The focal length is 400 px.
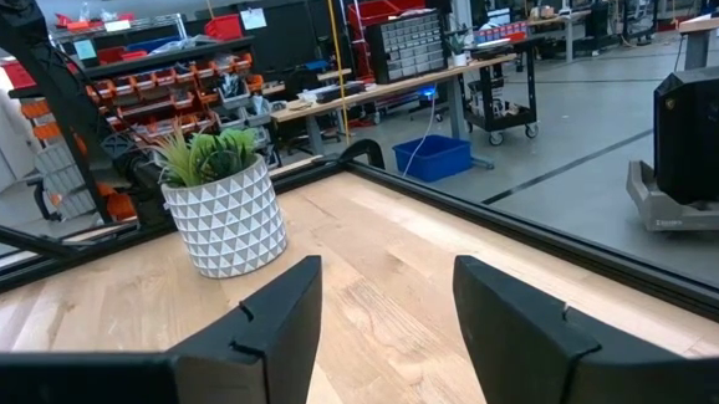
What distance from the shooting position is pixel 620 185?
7.171ft

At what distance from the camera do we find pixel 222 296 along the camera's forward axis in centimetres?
45.9

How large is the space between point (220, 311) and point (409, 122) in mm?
3706

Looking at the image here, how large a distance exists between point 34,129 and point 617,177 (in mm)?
3336

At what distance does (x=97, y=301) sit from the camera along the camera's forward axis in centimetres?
50.7

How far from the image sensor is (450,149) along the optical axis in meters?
2.81

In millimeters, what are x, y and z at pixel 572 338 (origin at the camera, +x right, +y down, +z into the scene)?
(33, 21, 63)

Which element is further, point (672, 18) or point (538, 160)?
point (672, 18)

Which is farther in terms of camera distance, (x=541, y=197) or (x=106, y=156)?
(x=541, y=197)

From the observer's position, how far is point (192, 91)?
6.647 ft

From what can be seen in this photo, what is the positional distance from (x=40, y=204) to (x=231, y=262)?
389.0cm

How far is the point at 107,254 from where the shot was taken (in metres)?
0.65

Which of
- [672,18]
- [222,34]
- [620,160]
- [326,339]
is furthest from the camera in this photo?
[672,18]

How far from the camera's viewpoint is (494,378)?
83 mm

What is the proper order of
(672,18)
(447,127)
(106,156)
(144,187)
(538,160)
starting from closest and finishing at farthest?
(106,156), (144,187), (538,160), (447,127), (672,18)

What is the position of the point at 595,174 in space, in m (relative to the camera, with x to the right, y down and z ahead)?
(1.375, -0.160, 2.377)

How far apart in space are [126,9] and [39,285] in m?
4.48

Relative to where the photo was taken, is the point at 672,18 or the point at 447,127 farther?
the point at 672,18

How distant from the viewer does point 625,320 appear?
0.31 m

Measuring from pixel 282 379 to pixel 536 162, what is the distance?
2.96 m

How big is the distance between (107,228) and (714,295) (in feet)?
2.74

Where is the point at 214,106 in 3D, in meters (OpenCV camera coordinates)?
(-0.761, -0.502, 2.079)

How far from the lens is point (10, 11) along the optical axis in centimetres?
49.0
